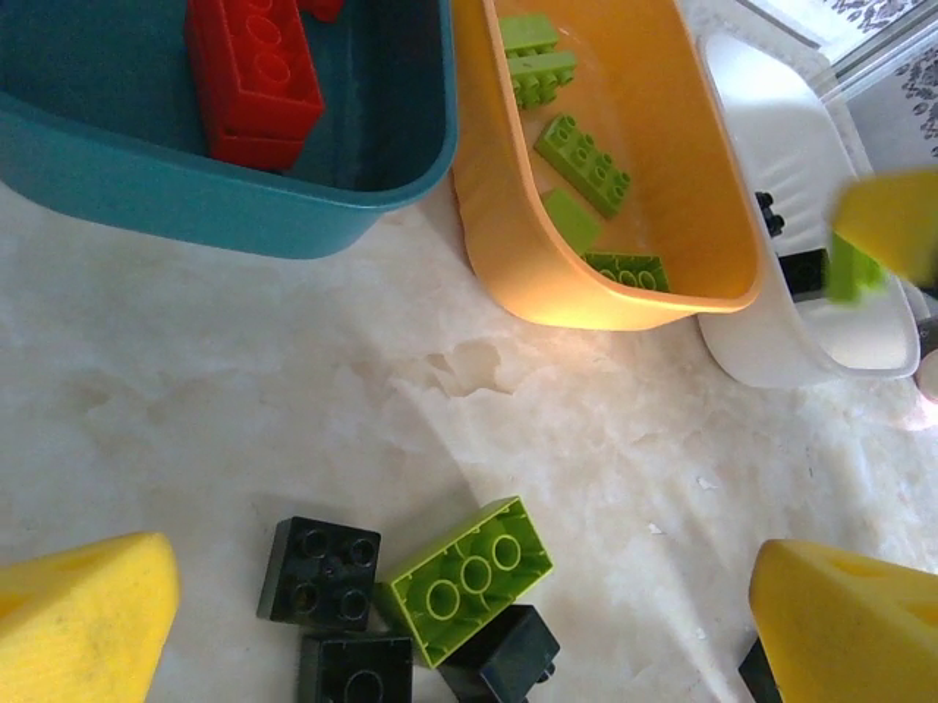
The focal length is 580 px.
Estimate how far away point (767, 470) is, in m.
0.36
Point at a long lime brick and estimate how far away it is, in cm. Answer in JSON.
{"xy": [455, 586], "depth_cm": 20.3}
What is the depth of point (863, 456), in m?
0.43
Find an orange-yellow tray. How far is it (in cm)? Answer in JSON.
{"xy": [639, 95], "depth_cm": 37.1}
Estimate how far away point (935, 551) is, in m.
0.44
